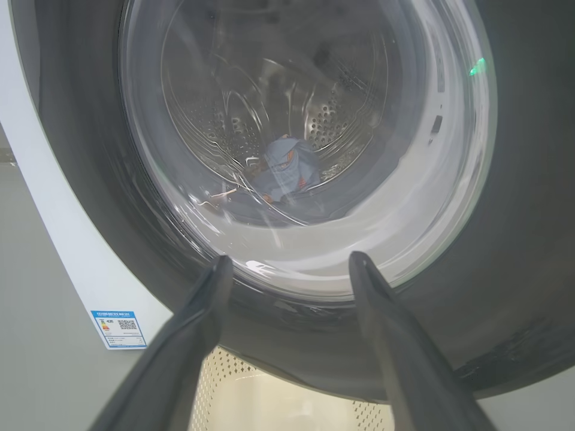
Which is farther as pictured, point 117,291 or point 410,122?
point 117,291

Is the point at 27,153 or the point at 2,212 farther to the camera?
the point at 2,212

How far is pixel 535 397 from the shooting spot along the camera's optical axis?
499 millimetres

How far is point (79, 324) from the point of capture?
1.908 ft

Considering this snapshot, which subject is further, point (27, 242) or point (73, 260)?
point (27, 242)

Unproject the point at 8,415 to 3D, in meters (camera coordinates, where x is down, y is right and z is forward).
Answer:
(0.310, -0.431, 0.445)

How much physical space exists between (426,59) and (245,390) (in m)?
0.566

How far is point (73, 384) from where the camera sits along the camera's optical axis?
0.494 metres

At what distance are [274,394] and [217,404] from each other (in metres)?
0.097

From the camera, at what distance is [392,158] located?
37.0cm

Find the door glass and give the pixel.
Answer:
[305, 138]

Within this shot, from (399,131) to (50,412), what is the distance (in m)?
0.662

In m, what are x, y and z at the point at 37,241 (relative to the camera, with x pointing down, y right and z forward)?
(0.066, -0.631, 0.746)

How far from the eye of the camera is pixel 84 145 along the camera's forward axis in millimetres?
264

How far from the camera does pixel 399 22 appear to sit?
289mm

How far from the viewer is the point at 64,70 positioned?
0.767ft

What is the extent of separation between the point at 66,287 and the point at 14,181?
51.7cm

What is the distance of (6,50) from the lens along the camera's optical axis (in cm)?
25.4
